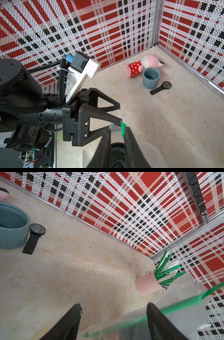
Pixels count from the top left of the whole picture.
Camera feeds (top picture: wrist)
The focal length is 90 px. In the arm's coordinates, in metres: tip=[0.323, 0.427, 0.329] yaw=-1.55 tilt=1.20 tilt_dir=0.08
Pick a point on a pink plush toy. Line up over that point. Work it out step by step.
Pink plush toy: pixel (139, 65)
Where the gripper would land: (130, 162)
Gap right in the image ≈ 0.082 m
Gap up in the image ≈ 0.358 m
Image right, in the arm's axes = (cos(yaw), sin(yaw)) = (cos(-1.55), sin(-1.55)) = (0.021, -1.000)
Image up, in the arm's axes = (-sin(yaw), cos(yaw)) = (1.000, 0.021)
Move = gap right · image right + gap up · image up = 0.082 · (0.021, -1.000) + 0.358 · (1.000, 0.021) = (0.360, -0.074) m
New position = tip + move = (0.323, 0.427) + (0.360, -0.074) = (0.683, 0.353) m
Distance to move = √(0.360² + (-0.074)²) = 0.368 m
Lined up already (within 0.02 m)? 0.368 ≥ 0.02, so no
